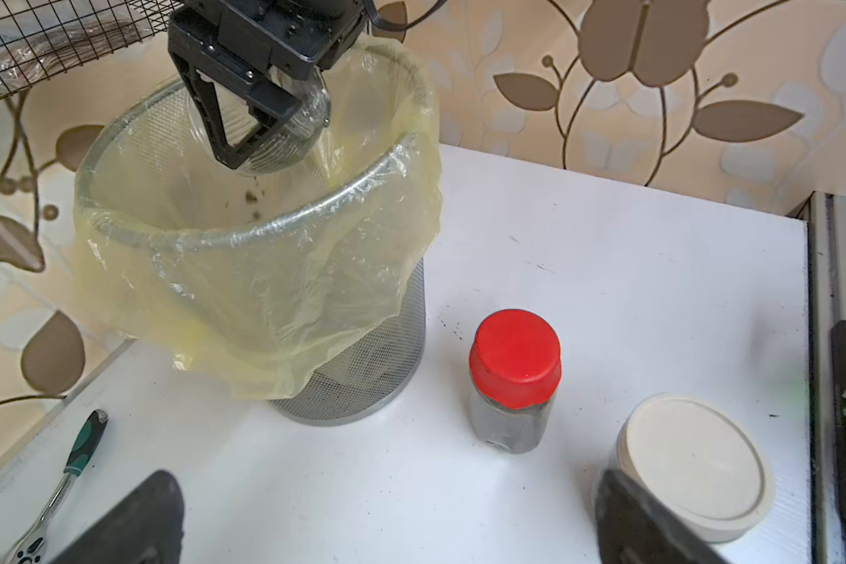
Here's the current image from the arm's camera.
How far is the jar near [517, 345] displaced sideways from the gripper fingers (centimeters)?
9.8 cm right.

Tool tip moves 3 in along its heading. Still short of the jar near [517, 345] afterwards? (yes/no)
yes

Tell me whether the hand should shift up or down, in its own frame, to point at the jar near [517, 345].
Down.

